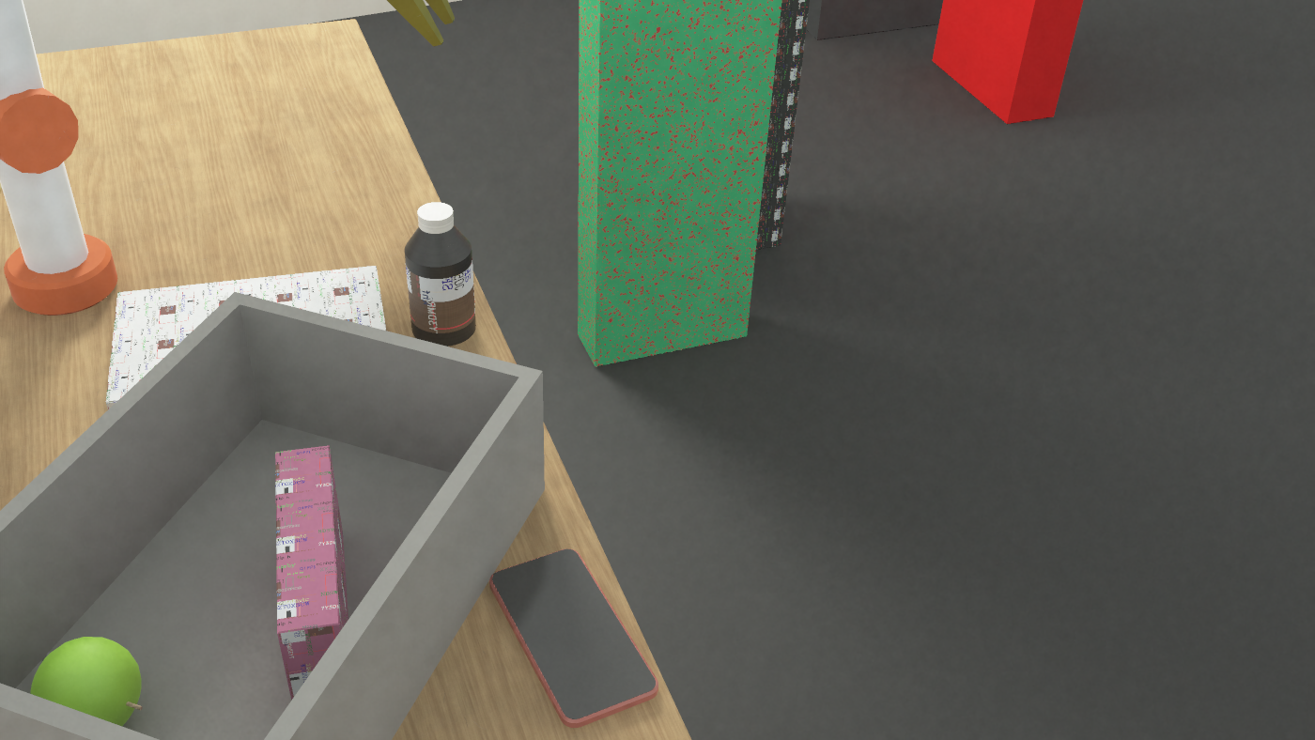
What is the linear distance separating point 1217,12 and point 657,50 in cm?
240.3

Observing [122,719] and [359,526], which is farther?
[359,526]

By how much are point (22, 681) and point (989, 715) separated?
1298 millimetres

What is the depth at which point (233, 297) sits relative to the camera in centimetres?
101.6

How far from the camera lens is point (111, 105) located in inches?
58.89

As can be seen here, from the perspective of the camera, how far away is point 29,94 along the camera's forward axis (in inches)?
42.18

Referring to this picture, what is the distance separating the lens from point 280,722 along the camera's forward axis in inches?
28.10

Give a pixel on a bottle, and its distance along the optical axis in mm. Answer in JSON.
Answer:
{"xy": [440, 278], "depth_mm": 1127}

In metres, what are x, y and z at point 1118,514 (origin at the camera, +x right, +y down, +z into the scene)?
(0.741, 0.232, 2.110)

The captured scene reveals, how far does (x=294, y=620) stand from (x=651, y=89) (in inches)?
54.54

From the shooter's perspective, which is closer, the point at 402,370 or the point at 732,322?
the point at 402,370

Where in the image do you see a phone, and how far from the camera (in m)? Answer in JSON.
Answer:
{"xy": [573, 638], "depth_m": 0.910}

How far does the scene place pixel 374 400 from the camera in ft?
3.353

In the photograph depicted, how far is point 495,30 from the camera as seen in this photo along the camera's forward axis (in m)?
3.436

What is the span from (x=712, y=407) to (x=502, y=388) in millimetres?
1328

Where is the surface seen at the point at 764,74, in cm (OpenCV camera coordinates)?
(17.0, -47.2, 209.9)

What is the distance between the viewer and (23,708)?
28.11 inches

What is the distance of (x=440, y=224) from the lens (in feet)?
3.645

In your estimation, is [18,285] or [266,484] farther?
[18,285]
